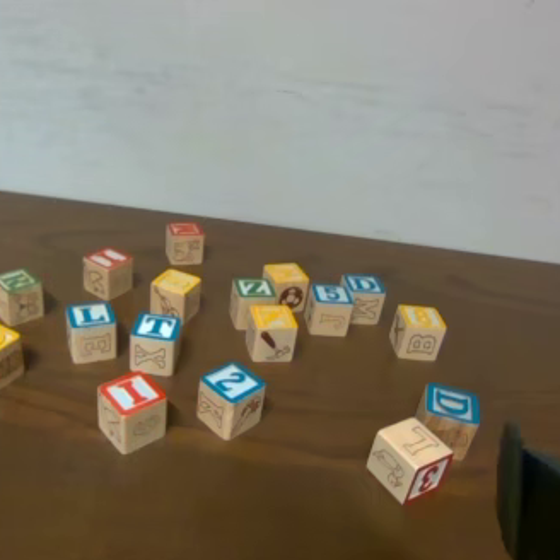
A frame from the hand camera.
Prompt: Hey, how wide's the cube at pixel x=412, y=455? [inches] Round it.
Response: about 2 inches

